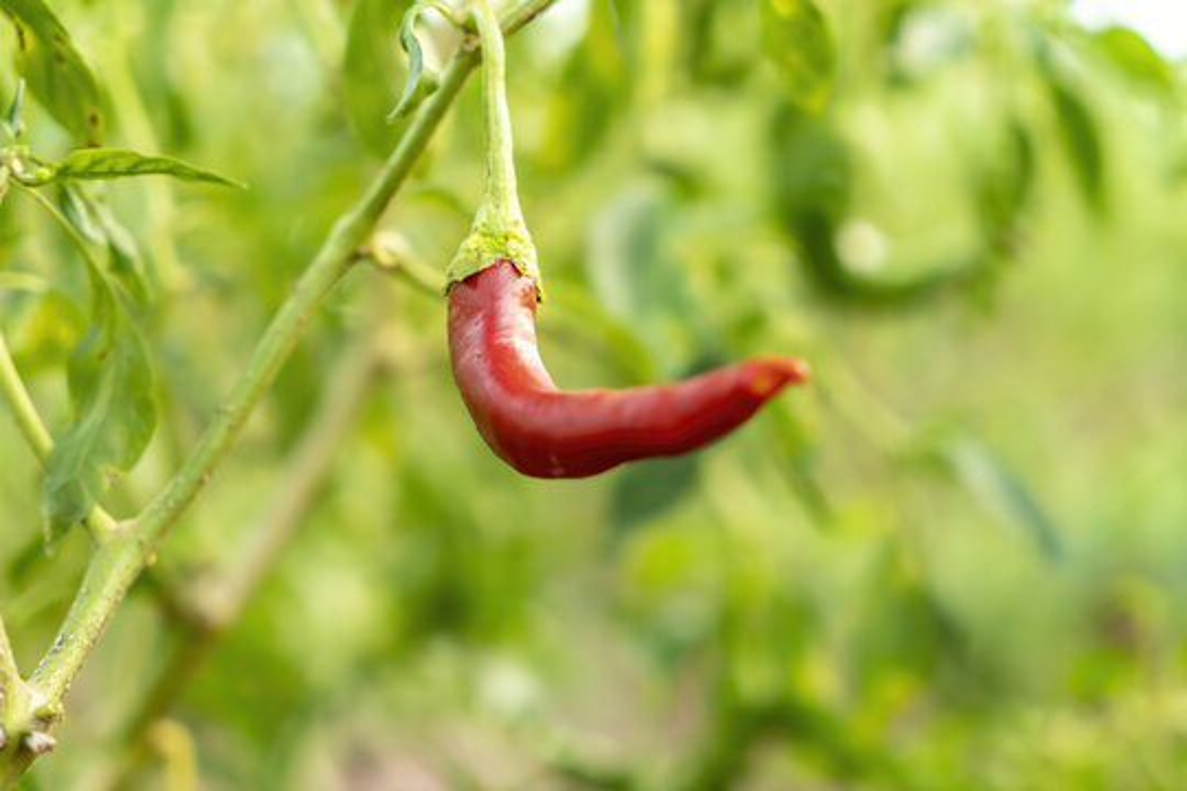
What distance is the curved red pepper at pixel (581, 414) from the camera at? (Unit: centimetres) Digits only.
31.6

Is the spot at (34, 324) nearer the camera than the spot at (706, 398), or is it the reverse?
spot at (706, 398)

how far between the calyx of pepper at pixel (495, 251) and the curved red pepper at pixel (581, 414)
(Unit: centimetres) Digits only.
3.3

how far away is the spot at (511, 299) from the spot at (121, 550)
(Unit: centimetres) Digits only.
8.3

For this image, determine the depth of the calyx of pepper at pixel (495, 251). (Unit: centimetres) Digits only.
33.3

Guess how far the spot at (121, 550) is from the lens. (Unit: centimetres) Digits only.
36.2

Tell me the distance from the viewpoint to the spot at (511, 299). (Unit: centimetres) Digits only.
33.3

